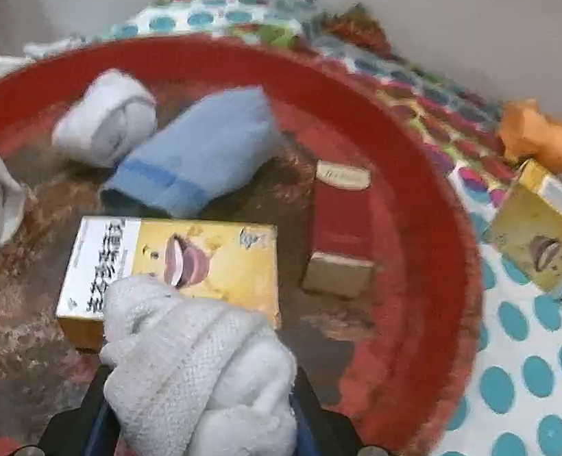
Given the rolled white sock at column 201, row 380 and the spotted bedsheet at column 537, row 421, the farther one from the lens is the spotted bedsheet.
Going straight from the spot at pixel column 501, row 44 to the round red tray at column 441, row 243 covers 26.3 centimetres.
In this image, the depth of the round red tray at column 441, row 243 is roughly 20.6 centimetres.
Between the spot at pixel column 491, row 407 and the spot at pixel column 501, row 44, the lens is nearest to the spot at pixel column 491, row 407.
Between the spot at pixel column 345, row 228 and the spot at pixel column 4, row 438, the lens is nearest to the spot at pixel column 4, row 438.
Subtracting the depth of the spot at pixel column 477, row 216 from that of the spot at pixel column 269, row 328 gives -14.7 centimetres.
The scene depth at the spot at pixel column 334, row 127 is 28.7 centimetres.
